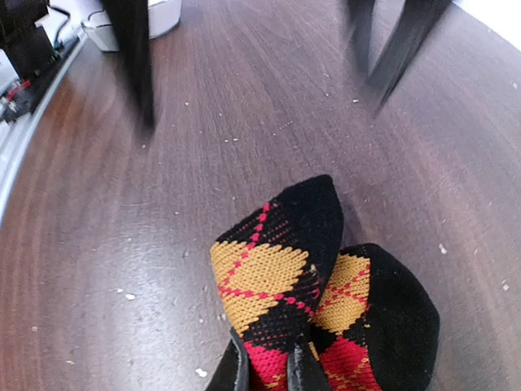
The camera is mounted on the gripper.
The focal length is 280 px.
Homework: given the wrist camera view, must the robot's hand move up or down to point directly at the argyle sock at 273,261?
Up.
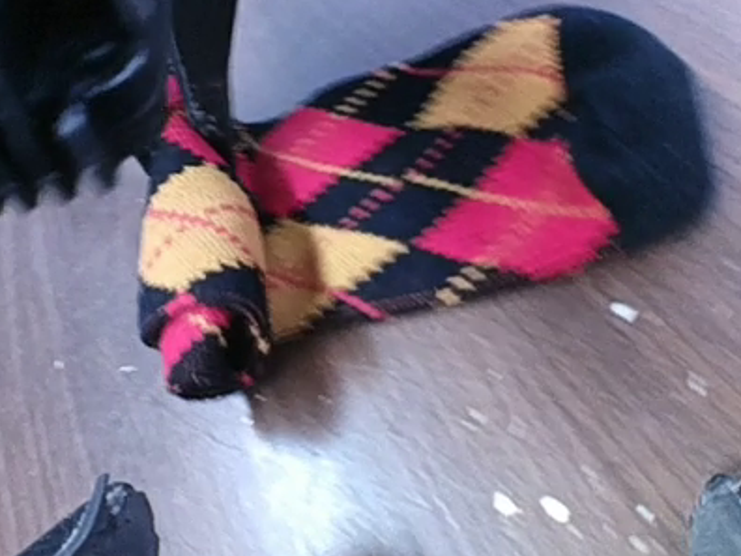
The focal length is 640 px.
Homework: given the wrist camera view, must the robot's hand move up or down to point directly at the argyle sock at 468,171?
Up.
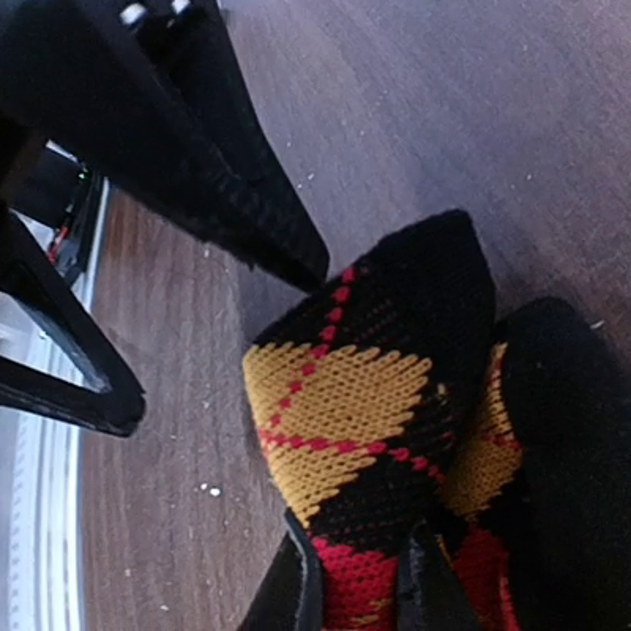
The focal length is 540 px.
Homework: given the wrist camera view, must the robot's hand move up or down to point directly at the argyle sock at 365,382?
Up.
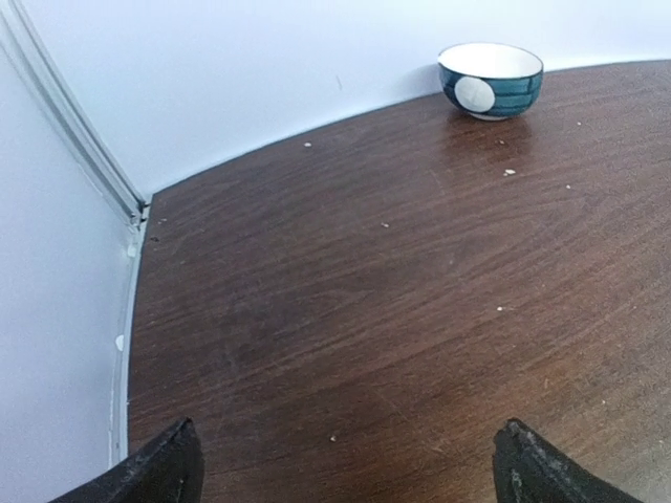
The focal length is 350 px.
Homework: given the wrist camera view, must the robot's hand move up or down to point directly at the blue bowl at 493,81?
Up.
